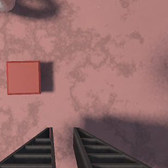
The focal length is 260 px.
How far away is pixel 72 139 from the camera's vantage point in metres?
0.215

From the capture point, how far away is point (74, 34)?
213mm

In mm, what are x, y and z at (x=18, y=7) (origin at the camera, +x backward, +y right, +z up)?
(-204, -53, 62)

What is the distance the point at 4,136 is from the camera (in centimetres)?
20.5

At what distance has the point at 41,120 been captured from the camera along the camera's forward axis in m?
0.210

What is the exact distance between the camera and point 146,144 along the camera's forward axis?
22.7 cm

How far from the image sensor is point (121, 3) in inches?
8.67

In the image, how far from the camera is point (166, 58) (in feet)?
0.751

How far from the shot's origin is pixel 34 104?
20.9cm

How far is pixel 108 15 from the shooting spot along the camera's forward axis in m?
0.219
